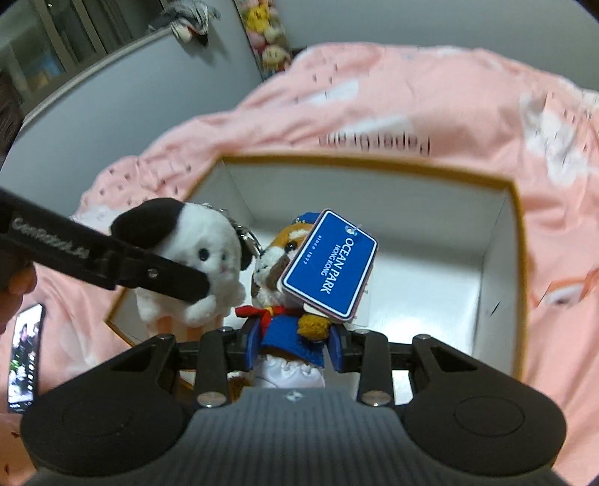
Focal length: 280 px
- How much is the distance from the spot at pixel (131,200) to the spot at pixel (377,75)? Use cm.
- About 54.0 centimetres
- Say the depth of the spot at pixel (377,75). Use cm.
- About 45.8 centimetres
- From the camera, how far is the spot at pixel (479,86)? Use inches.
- About 12.0 inches
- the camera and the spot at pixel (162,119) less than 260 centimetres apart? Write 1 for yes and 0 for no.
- 1
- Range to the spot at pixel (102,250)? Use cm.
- About 9.4 centimetres
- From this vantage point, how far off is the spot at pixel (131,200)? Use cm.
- About 46.4 centimetres
